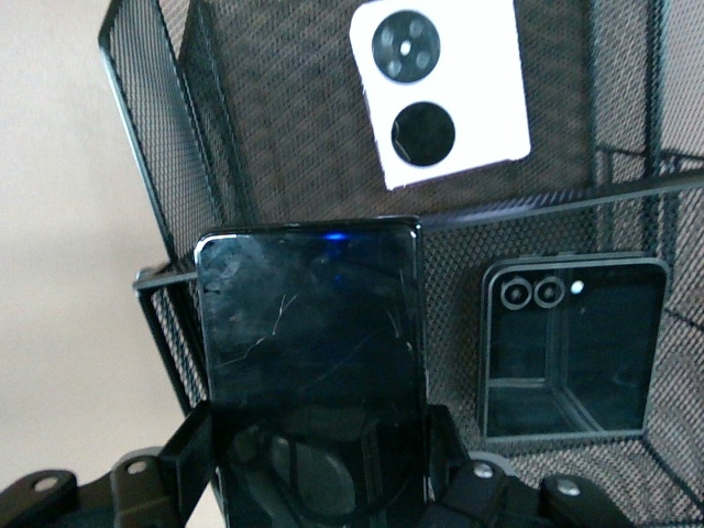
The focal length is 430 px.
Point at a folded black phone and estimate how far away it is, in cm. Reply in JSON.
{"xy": [572, 347], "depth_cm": 18.0}
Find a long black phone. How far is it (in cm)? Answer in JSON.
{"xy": [310, 364], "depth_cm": 13.4}
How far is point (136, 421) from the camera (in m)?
0.356
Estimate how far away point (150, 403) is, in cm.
35.0
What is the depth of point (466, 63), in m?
0.197
